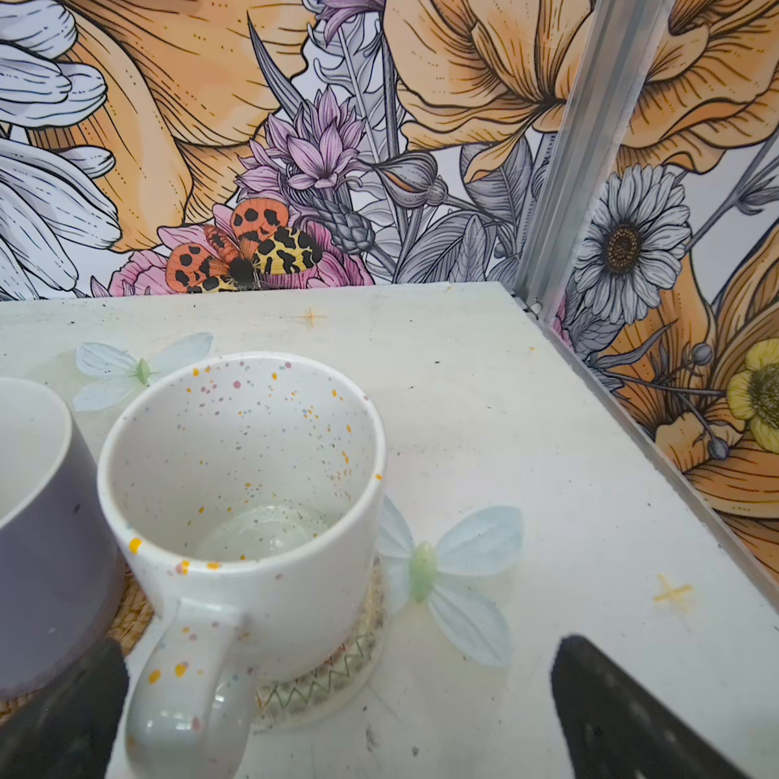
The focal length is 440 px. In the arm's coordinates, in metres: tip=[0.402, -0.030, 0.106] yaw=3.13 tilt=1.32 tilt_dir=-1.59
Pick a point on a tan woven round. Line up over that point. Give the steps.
Tan woven round: at (134, 615)
Spot straight below the gripper: (338, 772)
Offset right in the image ≈ -0.094 m
Offset up in the image ≈ 0.052 m
Image right, in the arm's axes = (cos(yaw), sin(yaw)) = (cos(3.13), sin(3.13)) = (-1.000, 0.012)
Image up, in the arm's axes = (-sin(yaw), cos(yaw)) = (-0.012, -1.000)
Move = offset right × image right + offset up × image up = -0.094 × (-1.000, 0.012) + 0.052 × (-0.012, -1.000) = (0.093, -0.053) m
Target = tip + move = (0.402, -0.030) + (0.093, -0.053) = (0.495, -0.083) m
Distance to move = √(0.093² + (-0.053)²) = 0.107 m
Lined up before moving (within 0.02 m)? 0.107 ≥ 0.02, so no
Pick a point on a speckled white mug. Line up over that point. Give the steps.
Speckled white mug: at (242, 466)
Spot straight below the gripper: (338, 772)
Offset right in the image ≈ -0.046 m
Offset up in the image ≈ 0.096 m
Image right, in the arm's axes = (cos(yaw), sin(yaw)) = (cos(3.13), sin(3.13)) = (-1.000, 0.012)
Image up, in the arm's axes = (-sin(yaw), cos(yaw)) = (-0.012, -1.000)
Move = offset right × image right + offset up × image up = -0.046 × (-1.000, 0.012) + 0.096 × (-0.012, -1.000) = (0.045, -0.097) m
Target = tip + move = (0.402, -0.030) + (0.045, -0.097) = (0.447, -0.127) m
Distance to move = √(0.045² + (-0.097)²) = 0.107 m
Lined up before moving (within 0.02 m)? 0.107 ≥ 0.02, so no
